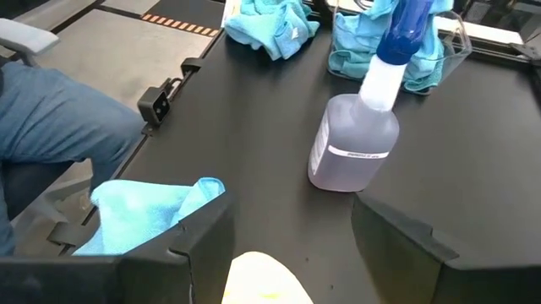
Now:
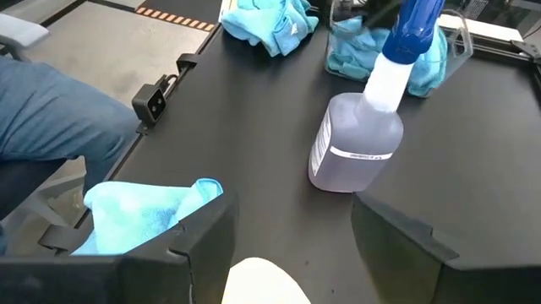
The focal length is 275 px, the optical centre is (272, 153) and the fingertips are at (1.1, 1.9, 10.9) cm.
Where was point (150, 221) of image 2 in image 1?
[154, 218]
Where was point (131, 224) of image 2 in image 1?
[136, 220]
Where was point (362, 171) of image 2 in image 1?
[360, 169]
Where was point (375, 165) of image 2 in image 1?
[373, 164]
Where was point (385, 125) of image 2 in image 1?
[380, 124]
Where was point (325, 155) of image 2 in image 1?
[324, 155]
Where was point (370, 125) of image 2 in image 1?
[366, 124]
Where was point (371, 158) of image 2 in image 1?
[368, 157]
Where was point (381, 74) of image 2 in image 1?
[375, 75]
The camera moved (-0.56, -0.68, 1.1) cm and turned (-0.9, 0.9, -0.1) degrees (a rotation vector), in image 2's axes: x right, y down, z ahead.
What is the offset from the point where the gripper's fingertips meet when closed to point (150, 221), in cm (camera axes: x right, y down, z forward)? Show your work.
Same point in image 1: (154, 218)
Lens distortion: small
Without the rotation = (154, 218) rotated by (0.9, -0.9, 0.1) degrees = (149, 214)
Parallax in y = 214 - 221 = -7 px, too small to triangulate
Depth ≈ 32.1 cm
Right of the camera ≈ -14.4 cm
Down from the camera ≈ 8.1 cm
Offset = (right, down, depth) - fingertips = (-14.4, 8.1, 32.1) - (1.1, 1.9, 10.9) = (-15.5, 6.2, 21.2) cm
If I closed now, would that point be between the fingertips? no
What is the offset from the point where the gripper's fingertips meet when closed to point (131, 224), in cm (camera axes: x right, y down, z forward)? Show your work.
Same point in image 1: (136, 220)
Lens distortion: small
Without the rotation = (136, 220) rotated by (0.9, -0.9, 0.1) degrees = (131, 216)
Parallax in y = 216 - 224 = -8 px, too small to triangulate
Depth ≈ 30.5 cm
Right of the camera ≈ -15.8 cm
Down from the camera ≈ 8.0 cm
Offset = (right, down, depth) - fingertips = (-15.8, 8.0, 30.5) - (1.1, 1.9, 10.9) = (-16.9, 6.1, 19.6) cm
If I closed now, would that point be between the fingertips? no
